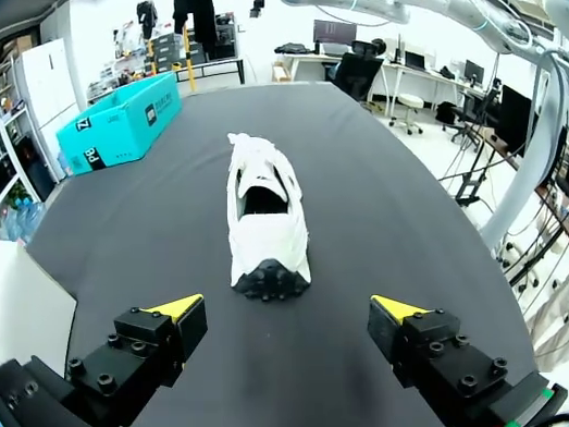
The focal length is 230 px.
<question>Depth-wise, which is further back, the surface at (218, 252) or the surface at (324, 355)?</question>
<answer>surface at (218, 252)</answer>
<question>If you measured straight from the surface at (289, 224) to the tongue at (259, 171) with a ruler, what would you get? (in m) Leave out the unit.</question>
<answer>0.097</answer>
<question>Work out how far the tongue at (259, 171) is from the camera's viewpoint. (in m) Leave out the unit.</question>
<answer>0.266</answer>
<question>Do you think the surface at (417, 41) or the surface at (320, 358) is closer to the camera?</question>
<answer>surface at (320, 358)</answer>
<question>Which of the two, the surface at (312, 56) or the surface at (372, 380), is further from the camera?</question>
<answer>surface at (312, 56)</answer>
<question>please estimate depth for the surface at (289, 224)
(in m) Leave out the unit.</question>
<answer>0.196</answer>
